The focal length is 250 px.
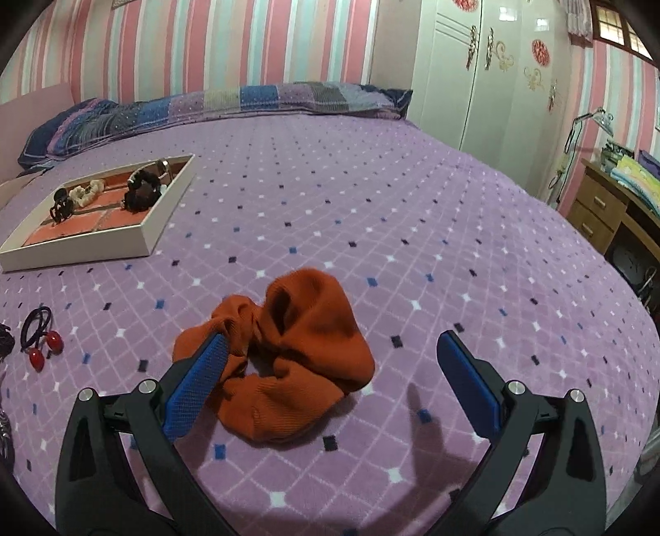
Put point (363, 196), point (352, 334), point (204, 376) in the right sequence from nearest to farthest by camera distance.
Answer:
1. point (204, 376)
2. point (352, 334)
3. point (363, 196)

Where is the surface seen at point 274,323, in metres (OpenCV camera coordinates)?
(-0.024, 0.027, 0.109)

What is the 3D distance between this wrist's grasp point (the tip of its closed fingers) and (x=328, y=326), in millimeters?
30

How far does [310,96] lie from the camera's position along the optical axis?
97.4cm

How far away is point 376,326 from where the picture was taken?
15.6 centimetres

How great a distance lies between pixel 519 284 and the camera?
0.657 ft

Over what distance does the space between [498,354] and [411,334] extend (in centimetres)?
6.8

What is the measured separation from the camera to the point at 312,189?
0.330 m

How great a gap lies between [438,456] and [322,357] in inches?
3.20

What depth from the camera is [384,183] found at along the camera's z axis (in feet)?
1.212

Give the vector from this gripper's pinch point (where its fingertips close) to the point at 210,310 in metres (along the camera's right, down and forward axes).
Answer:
(-0.082, -0.004, 0.029)

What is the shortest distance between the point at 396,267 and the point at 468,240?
11.8 cm

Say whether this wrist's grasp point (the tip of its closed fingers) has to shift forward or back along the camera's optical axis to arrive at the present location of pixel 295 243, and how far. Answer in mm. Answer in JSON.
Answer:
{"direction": "forward", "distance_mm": 97}

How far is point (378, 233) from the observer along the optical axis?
0.247 metres

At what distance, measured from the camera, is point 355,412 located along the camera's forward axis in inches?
4.37

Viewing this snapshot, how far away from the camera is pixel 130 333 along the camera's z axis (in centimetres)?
13.0

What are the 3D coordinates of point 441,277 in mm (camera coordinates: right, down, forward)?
(95, 13, 202)

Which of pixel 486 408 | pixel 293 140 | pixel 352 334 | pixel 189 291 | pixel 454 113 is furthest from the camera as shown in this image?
pixel 454 113

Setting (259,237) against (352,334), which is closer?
(352,334)

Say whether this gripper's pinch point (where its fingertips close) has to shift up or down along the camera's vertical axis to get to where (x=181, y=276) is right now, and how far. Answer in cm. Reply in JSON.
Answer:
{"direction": "up", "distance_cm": 2.5}

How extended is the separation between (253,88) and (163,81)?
0.890 m

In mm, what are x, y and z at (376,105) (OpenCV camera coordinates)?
(229, -760, 1051)

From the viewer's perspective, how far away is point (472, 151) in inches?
50.43

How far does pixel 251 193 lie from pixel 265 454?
0.958 feet

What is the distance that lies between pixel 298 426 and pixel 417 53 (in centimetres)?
142.3

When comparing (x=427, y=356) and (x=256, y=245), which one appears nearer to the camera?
(x=427, y=356)

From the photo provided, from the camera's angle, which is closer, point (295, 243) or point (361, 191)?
point (295, 243)
